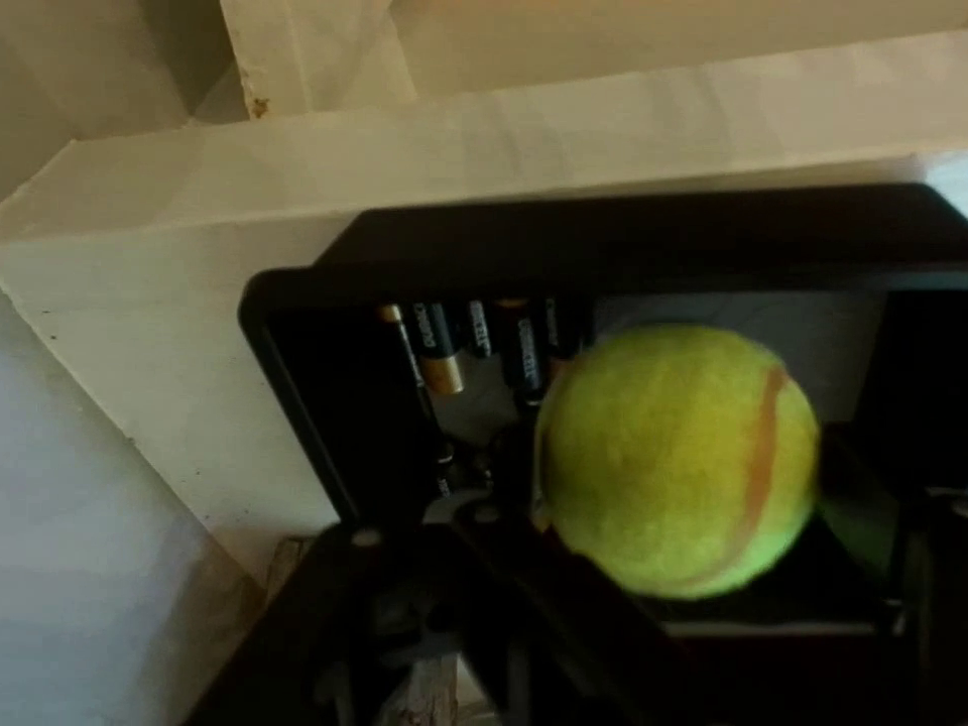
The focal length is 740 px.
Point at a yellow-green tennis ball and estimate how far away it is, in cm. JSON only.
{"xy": [679, 432], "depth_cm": 14.8}
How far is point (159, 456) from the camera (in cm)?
27.9
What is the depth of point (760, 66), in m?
0.202
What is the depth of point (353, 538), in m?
0.112
